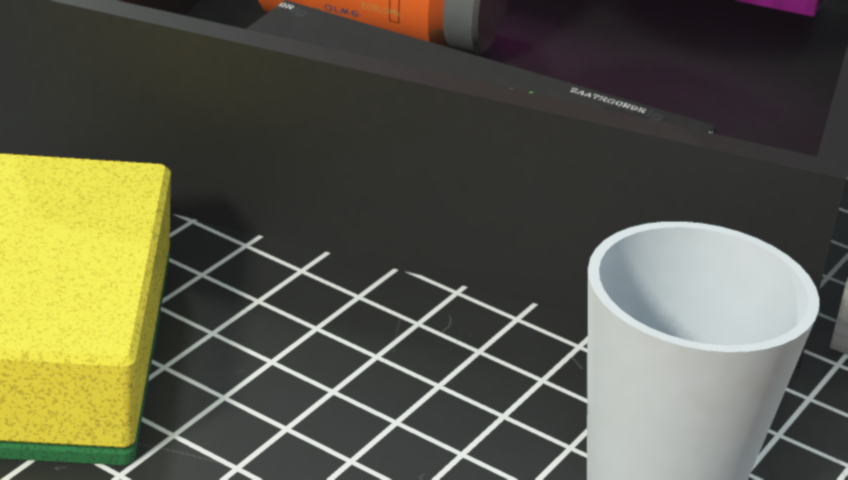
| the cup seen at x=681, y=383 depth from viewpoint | 507 millimeters |
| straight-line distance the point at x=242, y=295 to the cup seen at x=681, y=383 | 185 millimeters |
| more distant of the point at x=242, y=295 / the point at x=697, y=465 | the point at x=242, y=295 |
